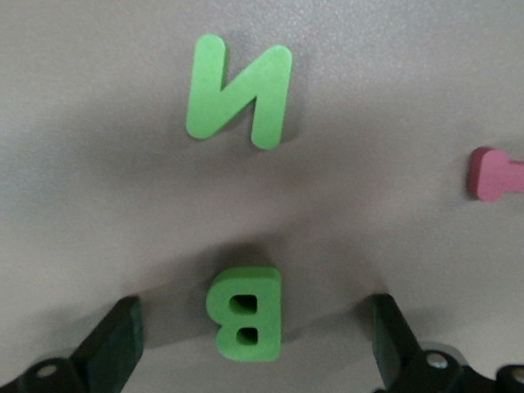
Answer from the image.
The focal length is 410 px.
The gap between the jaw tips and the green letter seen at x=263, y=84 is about 9 centimeters.
